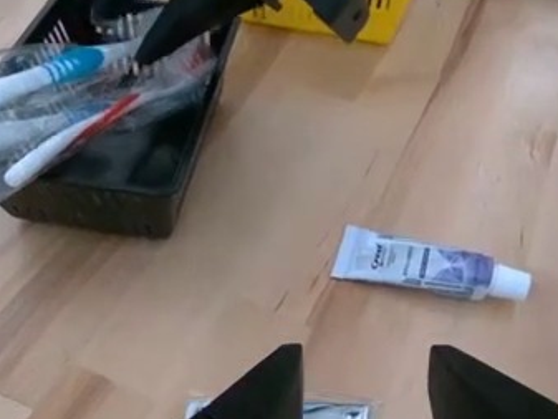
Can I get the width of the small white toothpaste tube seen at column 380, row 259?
2.4 centimetres
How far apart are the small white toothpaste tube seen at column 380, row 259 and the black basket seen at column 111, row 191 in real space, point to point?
13.5 centimetres
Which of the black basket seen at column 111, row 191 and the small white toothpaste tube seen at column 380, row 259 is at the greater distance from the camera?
the small white toothpaste tube
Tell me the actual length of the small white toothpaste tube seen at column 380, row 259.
10.1 centimetres
